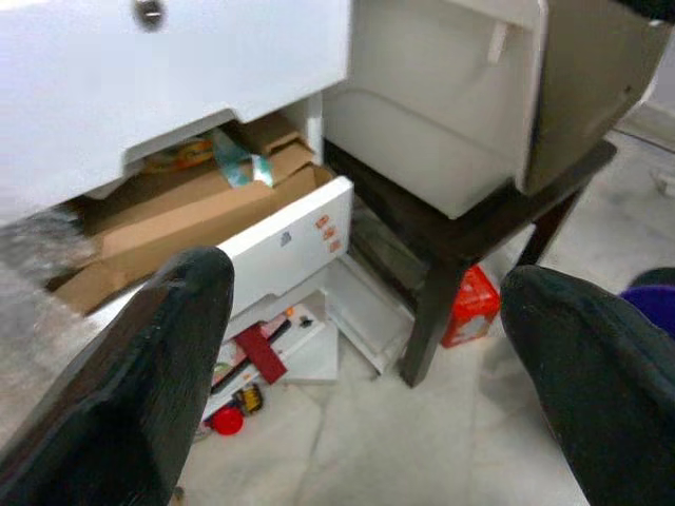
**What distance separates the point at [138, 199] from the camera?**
492 mm.

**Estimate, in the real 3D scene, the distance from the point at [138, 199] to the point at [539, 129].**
432 mm.

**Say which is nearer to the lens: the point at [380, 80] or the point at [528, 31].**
The point at [528, 31].

